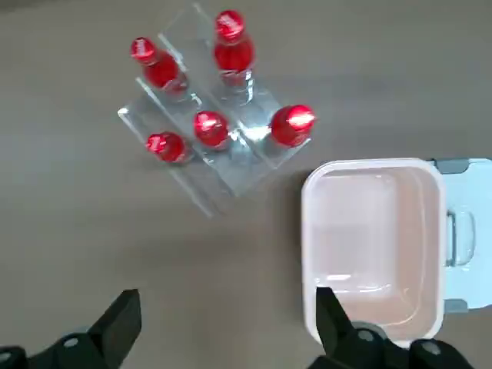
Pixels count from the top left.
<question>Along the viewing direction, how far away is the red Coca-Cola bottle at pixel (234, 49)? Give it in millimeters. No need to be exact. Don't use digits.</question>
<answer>three hundred thirty-five millimetres</answer>
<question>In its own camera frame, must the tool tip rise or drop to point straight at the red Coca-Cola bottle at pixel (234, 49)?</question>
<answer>up</answer>
